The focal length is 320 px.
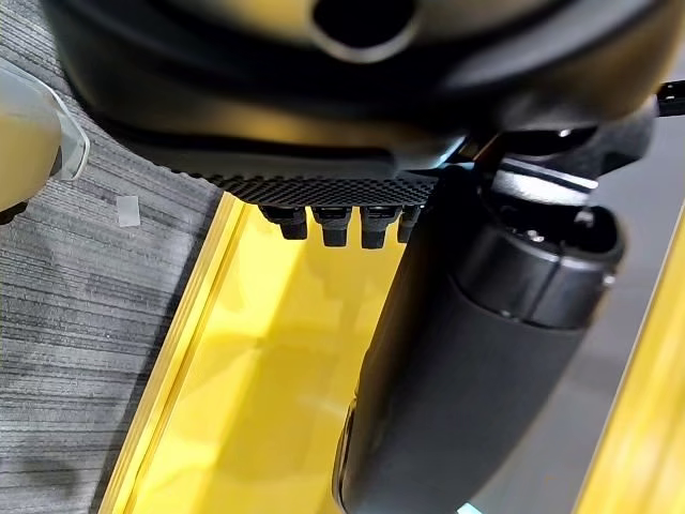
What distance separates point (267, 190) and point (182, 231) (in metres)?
0.503

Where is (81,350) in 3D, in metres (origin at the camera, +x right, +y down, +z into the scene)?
(-0.385, 0.113, 0.448)

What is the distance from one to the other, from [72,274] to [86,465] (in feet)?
0.959

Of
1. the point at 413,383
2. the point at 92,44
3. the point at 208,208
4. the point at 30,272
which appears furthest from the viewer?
the point at 208,208

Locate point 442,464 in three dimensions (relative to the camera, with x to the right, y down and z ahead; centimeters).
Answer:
(1.8, 4.2, 6.9)

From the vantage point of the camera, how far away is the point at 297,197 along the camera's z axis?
0.269 ft

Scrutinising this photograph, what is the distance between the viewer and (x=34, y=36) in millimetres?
372

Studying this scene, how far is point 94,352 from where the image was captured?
0.458 m

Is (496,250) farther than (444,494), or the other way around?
(444,494)

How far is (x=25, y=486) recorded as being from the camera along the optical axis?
433mm

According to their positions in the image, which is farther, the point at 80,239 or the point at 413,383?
the point at 80,239

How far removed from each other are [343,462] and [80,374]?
0.542 m

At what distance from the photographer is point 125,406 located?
50.0cm

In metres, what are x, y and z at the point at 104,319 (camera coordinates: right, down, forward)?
(-0.360, 0.071, 0.458)

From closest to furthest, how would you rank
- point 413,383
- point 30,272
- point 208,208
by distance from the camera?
point 413,383, point 30,272, point 208,208

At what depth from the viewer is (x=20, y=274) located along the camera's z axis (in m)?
0.395

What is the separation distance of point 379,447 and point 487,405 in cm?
2.7

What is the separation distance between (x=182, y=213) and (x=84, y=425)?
1.115ft

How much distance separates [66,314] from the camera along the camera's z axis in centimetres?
43.0

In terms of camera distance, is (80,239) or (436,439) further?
(80,239)

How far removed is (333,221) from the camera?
125mm

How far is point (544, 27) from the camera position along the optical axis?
0.035 metres

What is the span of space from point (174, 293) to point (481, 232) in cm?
56.5
